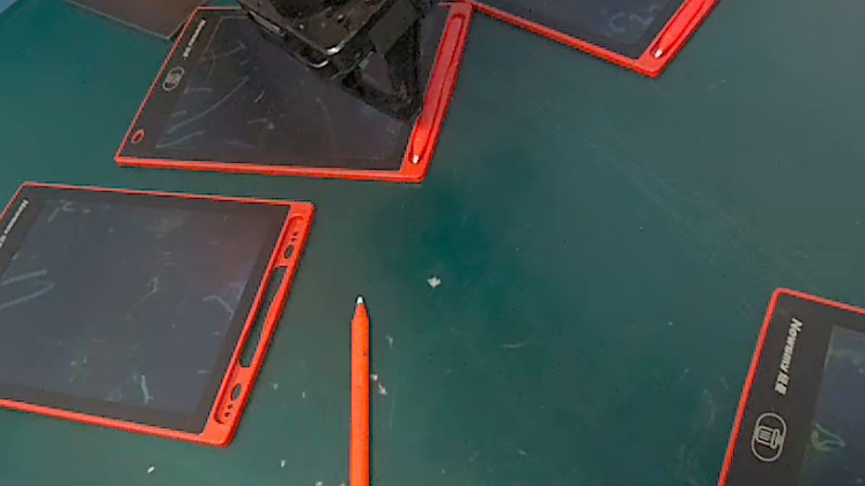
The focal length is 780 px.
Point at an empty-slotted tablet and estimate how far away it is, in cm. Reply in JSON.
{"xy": [103, 314], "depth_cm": 46.0}
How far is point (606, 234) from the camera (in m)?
0.419
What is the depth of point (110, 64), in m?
0.592
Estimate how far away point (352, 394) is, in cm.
40.0
